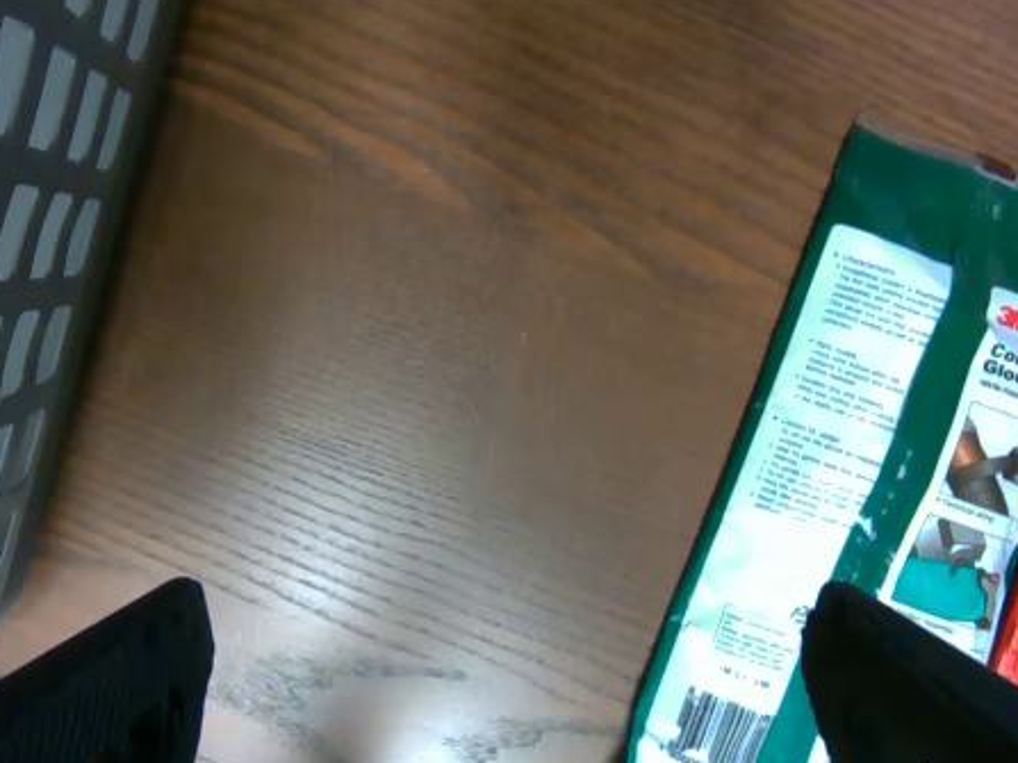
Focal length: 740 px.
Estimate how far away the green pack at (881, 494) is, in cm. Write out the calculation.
True span ~ 12.1 cm
Edge pixels: (735, 439), (1017, 545)
Span in the image = sqrt((1017 - 735)**2 + (545 - 439)**2) = 301 px
Distance = focal length * true span / span in the image = 740 * 12.1 / 301 = 29.7 cm
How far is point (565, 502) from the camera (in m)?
0.304
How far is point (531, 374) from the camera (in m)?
0.299
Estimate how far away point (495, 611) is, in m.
0.307
